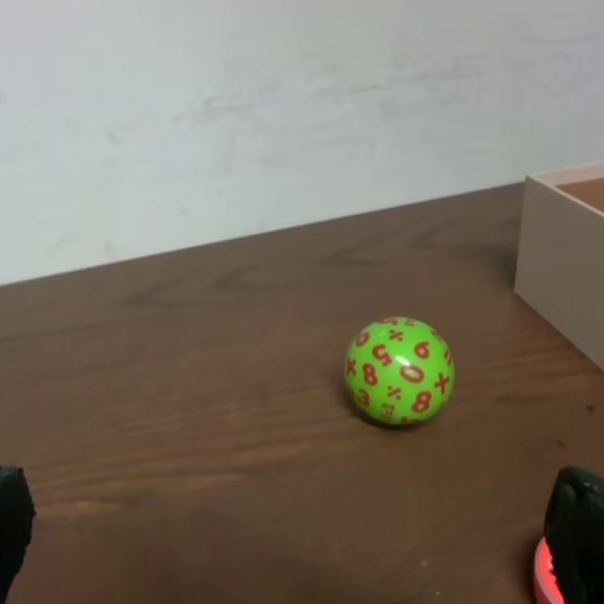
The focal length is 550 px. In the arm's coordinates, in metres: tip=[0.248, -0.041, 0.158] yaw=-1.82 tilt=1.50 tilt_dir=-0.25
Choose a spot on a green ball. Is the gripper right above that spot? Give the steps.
Green ball: at (400, 359)
Spot straight below the gripper: below the picture
Offset right in the picture ≈ 0.058 m
Offset up in the picture ≈ 0.186 m
Picture right, in the arm's axes = (cos(yaw), sin(yaw)) = (cos(-1.82), sin(-1.82)) = (-0.247, -0.969)
Picture up, in the arm's axes = (-sin(yaw), cos(yaw)) = (0.969, -0.247)
Move = offset right · picture right + offset up · picture up = 0.058 · (-0.247, -0.969) + 0.186 · (0.969, -0.247) = (0.166, -0.102) m
New position = tip + move = (0.248, -0.041) + (0.166, -0.102) = (0.414, -0.143) m
Distance to move = √(0.166² + (-0.102)²) = 0.195 m
Lined up (within 0.02 m)? 0.195 ≥ 0.02, so no
